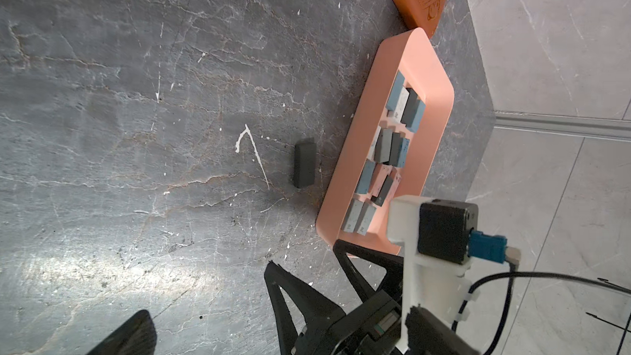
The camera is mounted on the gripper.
The separation between the fingertips and the grey eraser at (353, 223) measures 28.9cm.
The approach-axis offset between the TCP and the black eraser at (304, 157) is 19.8cm.
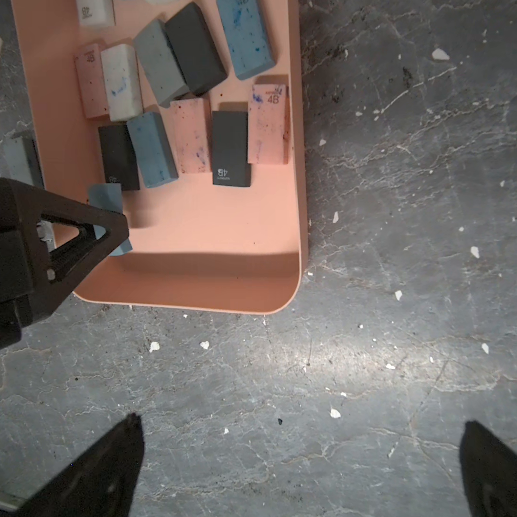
The separation between the fingertips and the salmon-pink storage box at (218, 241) measures 17.0cm.
The approach-axis offset between the TCP and the light blue eraser at (103, 195) is 16.6cm.
